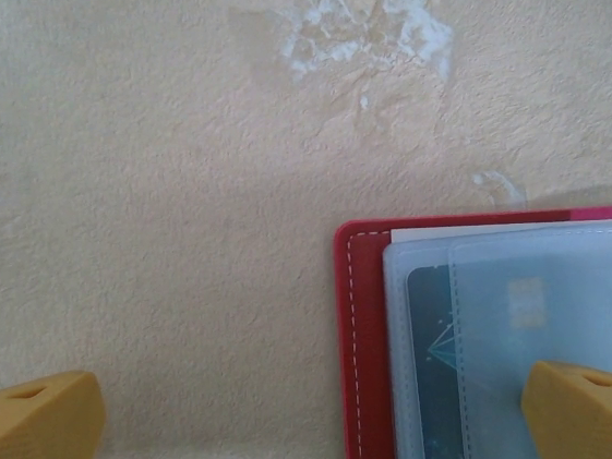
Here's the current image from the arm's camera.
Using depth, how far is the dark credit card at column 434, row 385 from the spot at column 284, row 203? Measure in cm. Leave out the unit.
5.4
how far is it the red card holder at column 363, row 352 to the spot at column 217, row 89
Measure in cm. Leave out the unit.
7.1
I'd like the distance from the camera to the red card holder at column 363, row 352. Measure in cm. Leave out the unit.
9.9
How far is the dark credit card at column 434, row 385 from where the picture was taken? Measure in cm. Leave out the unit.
9.4
